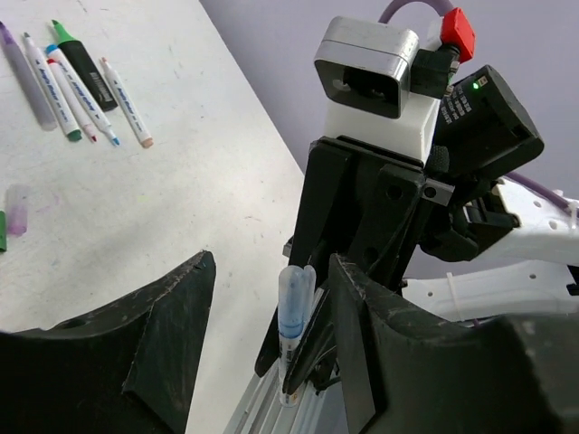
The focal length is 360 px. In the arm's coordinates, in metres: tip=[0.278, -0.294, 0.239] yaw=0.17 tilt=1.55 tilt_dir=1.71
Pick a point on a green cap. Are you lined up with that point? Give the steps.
Green cap: pixel (63, 35)
Spot straight below the gripper: (37, 355)
Error right in the image ≈ -0.103 m (measured parallel to the ground, though from here the point appears right of the landing spot)
Error up in the image ≈ 0.294 m
Image right, in the arm's axes = (cos(yaw), sin(yaw)) = (cos(0.17), sin(0.17)) = (0.986, 0.169)
Image up, in the arm's axes = (-sin(yaw), cos(yaw)) = (-0.169, 0.986)
Move = error right × image right + error up × image up = -0.103 × (0.986, 0.169) + 0.294 × (-0.169, 0.986) = (-0.151, 0.272) m
Target = tip + move = (0.278, -0.294) + (-0.151, 0.272) = (0.127, -0.022) m
Length of the move = √((-0.151)² + 0.272²) = 0.311 m
Lined up (within 0.02 m)? 0.311 ≥ 0.02, so no
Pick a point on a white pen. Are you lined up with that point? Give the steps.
White pen: pixel (129, 108)
Spot straight below the gripper: (37, 355)
Error right in the image ≈ -0.016 m (measured parallel to the ground, though from here the point appears right of the landing spot)
Error up in the image ≈ 0.270 m
Image right, in the arm's axes = (cos(yaw), sin(yaw)) = (cos(0.17), sin(0.17)) = (0.986, 0.169)
Image up, in the arm's axes = (-sin(yaw), cos(yaw)) = (-0.169, 0.986)
Move = error right × image right + error up × image up = -0.016 × (0.986, 0.169) + 0.270 × (-0.169, 0.986) = (-0.061, 0.264) m
Target = tip + move = (0.278, -0.294) + (-0.061, 0.264) = (0.217, -0.030) m
Length of the move = √((-0.061)² + 0.264²) = 0.271 m
Lined up (within 0.02 m)? 0.271 ≥ 0.02, so no
